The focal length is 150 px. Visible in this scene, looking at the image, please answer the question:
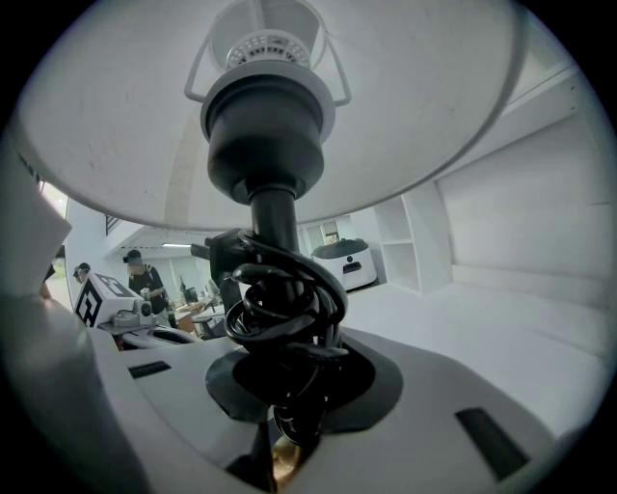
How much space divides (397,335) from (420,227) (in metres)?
0.441

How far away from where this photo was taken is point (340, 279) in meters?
1.185

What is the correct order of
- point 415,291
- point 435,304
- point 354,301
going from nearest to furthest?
1. point 435,304
2. point 415,291
3. point 354,301

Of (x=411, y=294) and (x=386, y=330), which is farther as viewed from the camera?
(x=411, y=294)

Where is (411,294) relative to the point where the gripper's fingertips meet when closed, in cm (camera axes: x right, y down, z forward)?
(48.2, 16.5, 47.5)

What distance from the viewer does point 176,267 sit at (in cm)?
421.1

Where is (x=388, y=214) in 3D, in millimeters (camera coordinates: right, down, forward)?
(472, -199, 800)

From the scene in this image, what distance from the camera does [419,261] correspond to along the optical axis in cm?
52.8

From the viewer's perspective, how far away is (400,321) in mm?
431

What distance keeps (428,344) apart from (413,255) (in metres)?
0.664

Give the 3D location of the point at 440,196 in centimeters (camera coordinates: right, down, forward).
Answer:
(63.0, -24.8, 54.0)

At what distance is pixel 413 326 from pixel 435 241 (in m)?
0.394

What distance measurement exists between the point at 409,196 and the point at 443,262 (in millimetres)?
354

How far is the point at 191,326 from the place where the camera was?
7.876 ft

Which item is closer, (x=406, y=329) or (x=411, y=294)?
(x=406, y=329)

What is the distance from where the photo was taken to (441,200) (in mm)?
540

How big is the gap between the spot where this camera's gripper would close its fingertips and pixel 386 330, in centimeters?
46.5

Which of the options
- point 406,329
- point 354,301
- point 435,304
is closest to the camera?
point 406,329

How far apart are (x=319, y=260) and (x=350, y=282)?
326 millimetres

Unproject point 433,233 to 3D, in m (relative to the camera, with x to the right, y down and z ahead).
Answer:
(0.554, -0.067, 0.534)

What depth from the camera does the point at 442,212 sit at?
0.539 metres

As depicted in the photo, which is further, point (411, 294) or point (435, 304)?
point (411, 294)

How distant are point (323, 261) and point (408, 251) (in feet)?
2.164

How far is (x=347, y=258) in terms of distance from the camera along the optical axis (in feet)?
3.866

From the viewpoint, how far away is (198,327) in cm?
239.5
